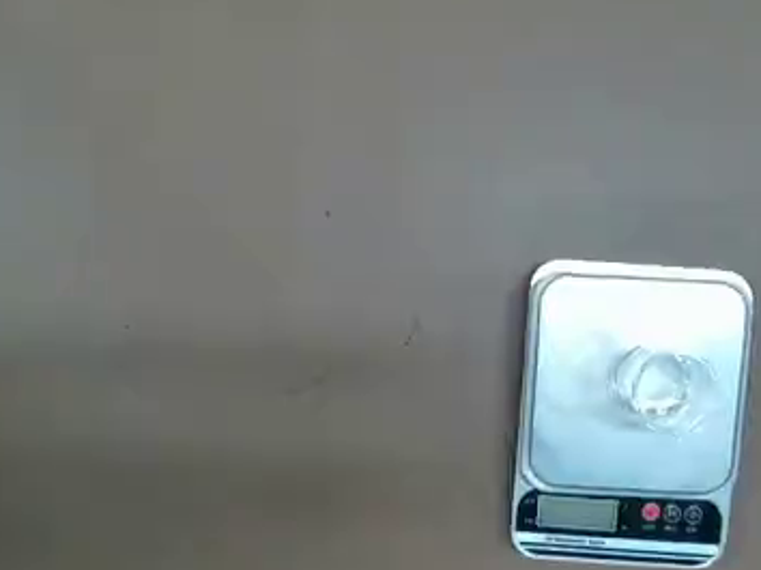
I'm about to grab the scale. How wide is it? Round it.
~15 cm
